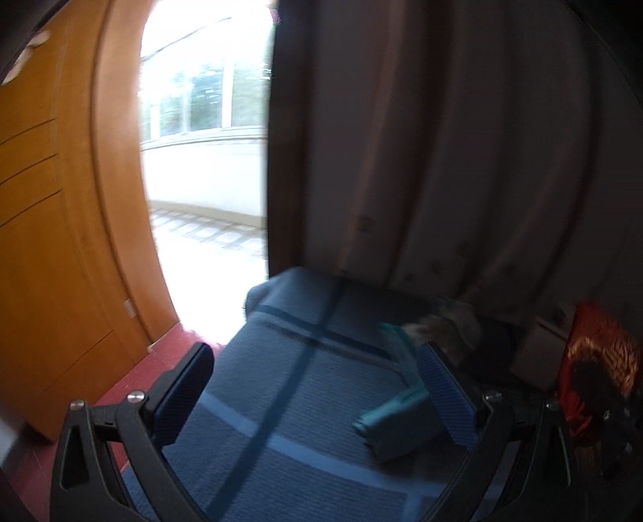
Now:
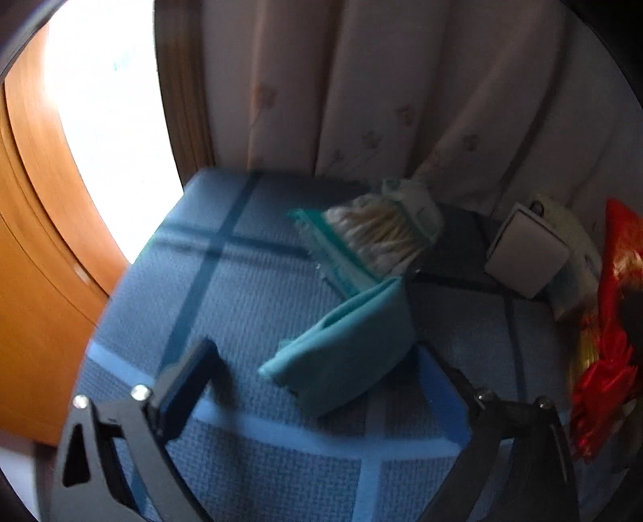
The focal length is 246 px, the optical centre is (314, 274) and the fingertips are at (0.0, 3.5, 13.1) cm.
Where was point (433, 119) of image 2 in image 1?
[481, 253]
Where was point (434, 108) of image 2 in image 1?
[484, 243]
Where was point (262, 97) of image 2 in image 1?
[360, 224]
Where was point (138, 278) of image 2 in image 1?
[249, 349]
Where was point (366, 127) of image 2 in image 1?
[433, 258]
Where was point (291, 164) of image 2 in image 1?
[372, 278]
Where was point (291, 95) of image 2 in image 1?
[383, 227]
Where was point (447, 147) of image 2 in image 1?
[490, 274]
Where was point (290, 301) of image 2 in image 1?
[371, 384]
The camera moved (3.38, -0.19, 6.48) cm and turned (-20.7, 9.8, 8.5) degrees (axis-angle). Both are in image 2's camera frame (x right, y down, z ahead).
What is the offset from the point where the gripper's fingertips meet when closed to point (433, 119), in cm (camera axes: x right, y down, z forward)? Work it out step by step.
Match in image 1: (481, 253)
Lens distortion: too large to triangulate
Depth by eye ~ 15.2 cm
Right of the camera ~ 9.5 cm
Down from the camera ~ -12.4 cm
Offset = (right, down, depth) - fingertips = (9.5, -12.4, 15.2) - (0.0, 3.5, 13.1) = (9.5, -15.9, 2.1) cm
If I closed now, would that point be between the fingertips? no
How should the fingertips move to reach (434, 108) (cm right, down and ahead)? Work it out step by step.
Match in image 1: (484, 243)
Lens distortion: too large to triangulate
Depth by eye ~ 14.5 cm
Right of the camera ~ 9.5 cm
Down from the camera ~ -13.2 cm
Offset = (right, down, depth) - fingertips = (9.5, -13.2, 14.5) - (0.0, 3.5, 13.1) = (9.5, -16.7, 1.4) cm
If I closed now, would that point be between the fingertips? no
